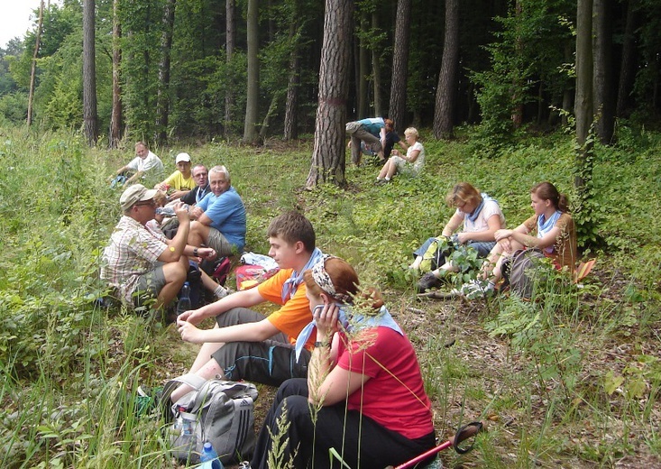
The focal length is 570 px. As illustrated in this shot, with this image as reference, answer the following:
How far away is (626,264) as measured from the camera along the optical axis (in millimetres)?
5055

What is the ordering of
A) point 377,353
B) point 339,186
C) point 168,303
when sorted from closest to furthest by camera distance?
point 377,353 < point 168,303 < point 339,186

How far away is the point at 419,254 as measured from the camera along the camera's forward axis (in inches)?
226

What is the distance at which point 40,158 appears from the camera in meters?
8.80

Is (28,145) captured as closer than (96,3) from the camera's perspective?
Yes

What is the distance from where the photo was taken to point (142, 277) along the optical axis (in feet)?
15.4

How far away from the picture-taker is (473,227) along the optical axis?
223 inches

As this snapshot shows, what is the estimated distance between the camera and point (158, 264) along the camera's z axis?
4.90m

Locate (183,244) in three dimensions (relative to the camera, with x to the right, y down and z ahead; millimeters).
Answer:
(-1248, 88, 4855)

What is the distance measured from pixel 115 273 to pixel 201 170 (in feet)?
9.32

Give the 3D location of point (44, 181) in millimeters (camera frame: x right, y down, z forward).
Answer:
(-3697, -682, 7395)

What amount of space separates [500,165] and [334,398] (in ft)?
27.8

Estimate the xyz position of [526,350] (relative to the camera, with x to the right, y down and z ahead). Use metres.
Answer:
(1.17, 0.70, 3.43)

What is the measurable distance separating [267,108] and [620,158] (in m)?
18.0

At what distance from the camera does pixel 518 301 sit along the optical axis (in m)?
3.56

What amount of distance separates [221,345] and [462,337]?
6.03ft

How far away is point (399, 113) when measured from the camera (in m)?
15.1

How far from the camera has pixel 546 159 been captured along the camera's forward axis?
9609mm

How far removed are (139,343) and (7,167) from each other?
518 centimetres

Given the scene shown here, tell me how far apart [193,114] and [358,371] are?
80.0ft

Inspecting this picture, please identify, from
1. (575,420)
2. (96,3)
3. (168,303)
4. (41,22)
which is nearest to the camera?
(575,420)

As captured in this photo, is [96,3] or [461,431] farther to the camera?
[96,3]

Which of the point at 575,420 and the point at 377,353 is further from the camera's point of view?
the point at 575,420
